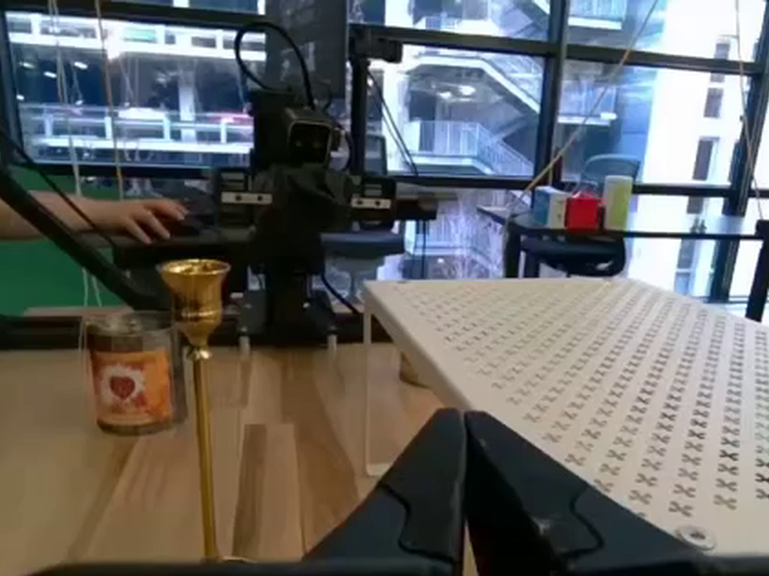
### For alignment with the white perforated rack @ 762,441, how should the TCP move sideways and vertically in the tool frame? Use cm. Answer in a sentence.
Correction is 11.7 cm to the right and 5.9 cm down.

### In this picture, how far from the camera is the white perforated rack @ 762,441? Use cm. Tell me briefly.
Roughly 21.5 cm.

